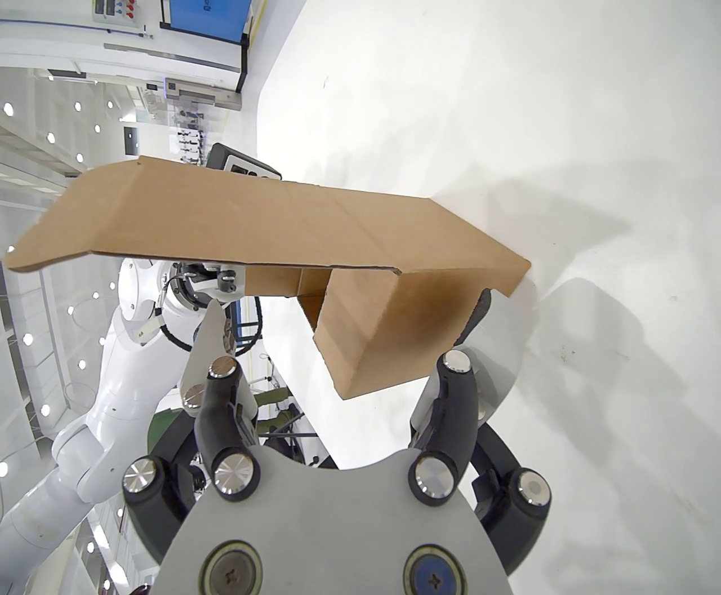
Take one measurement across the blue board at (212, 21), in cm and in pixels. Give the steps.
Real size ≈ 75.9 cm
Opposite edges: (170, 21), (245, 21)
Size in pixels = 245 - 170 = 75 px
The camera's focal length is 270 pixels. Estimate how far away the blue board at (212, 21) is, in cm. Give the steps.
Depth = focal length · real size / size in pixels = 270 · 75.9 / 75 = 273.2 cm
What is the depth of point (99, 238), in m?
0.065
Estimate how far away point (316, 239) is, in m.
0.089
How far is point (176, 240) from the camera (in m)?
0.071
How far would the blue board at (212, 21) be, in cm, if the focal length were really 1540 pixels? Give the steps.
Depth = focal length · real size / size in pixels = 1540 · 75.9 / 75 = 1558.5 cm
